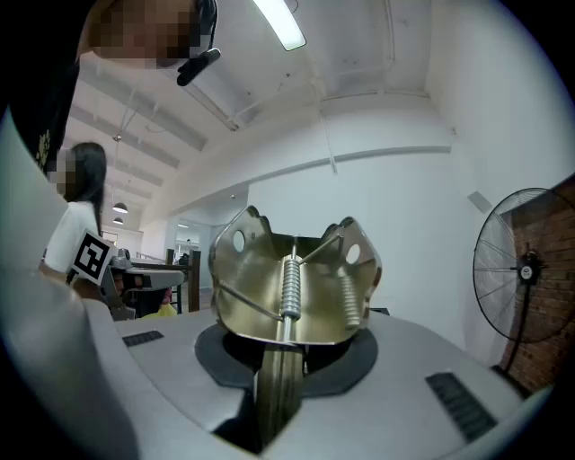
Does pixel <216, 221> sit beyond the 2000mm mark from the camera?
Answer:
yes
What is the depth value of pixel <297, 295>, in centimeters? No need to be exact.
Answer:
8cm
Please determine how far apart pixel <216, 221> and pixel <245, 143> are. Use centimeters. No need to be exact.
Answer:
350cm
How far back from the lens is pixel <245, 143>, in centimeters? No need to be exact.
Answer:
184cm
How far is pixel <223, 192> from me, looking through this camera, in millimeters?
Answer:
1890mm
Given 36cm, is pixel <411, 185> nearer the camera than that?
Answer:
no
